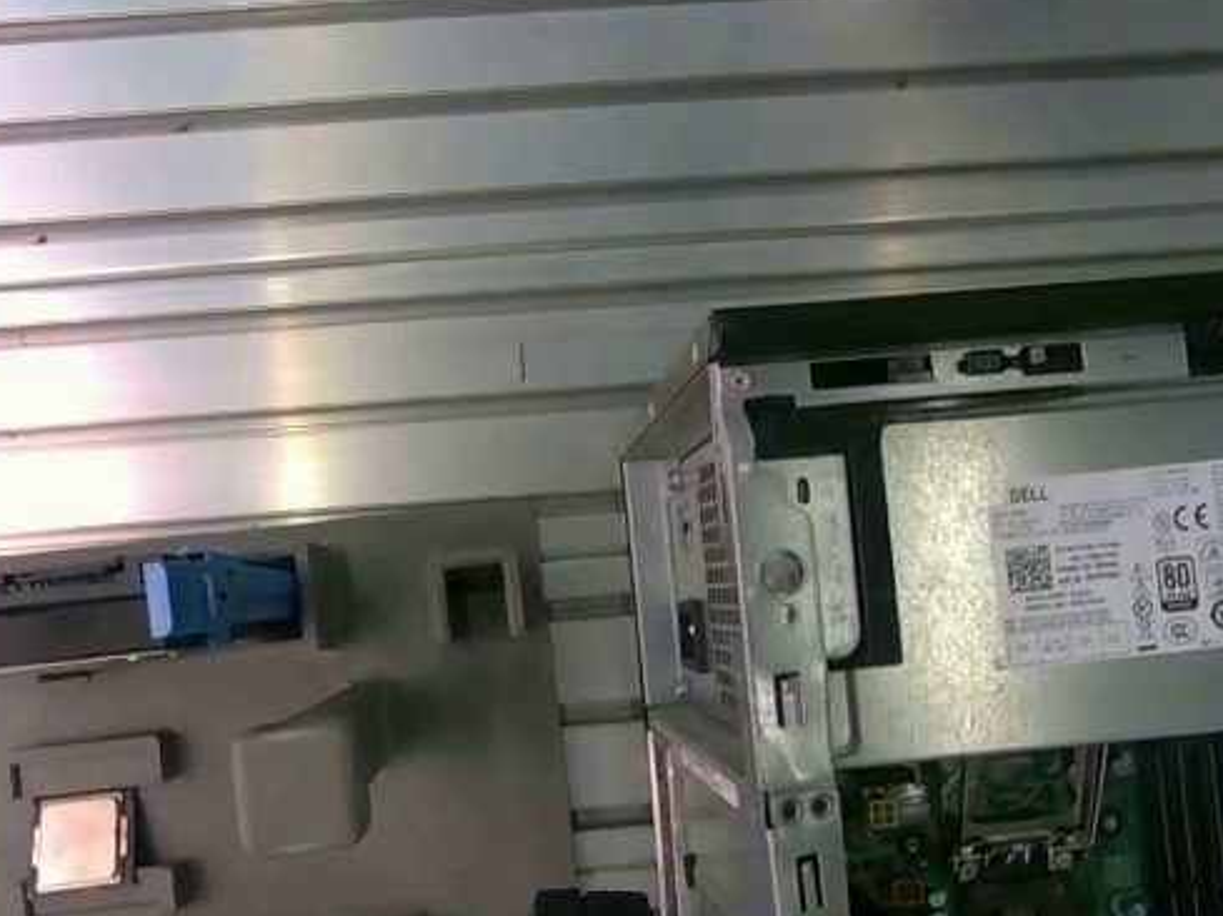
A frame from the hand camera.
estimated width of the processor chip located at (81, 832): 1.4 inches
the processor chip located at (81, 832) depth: 14.0 inches
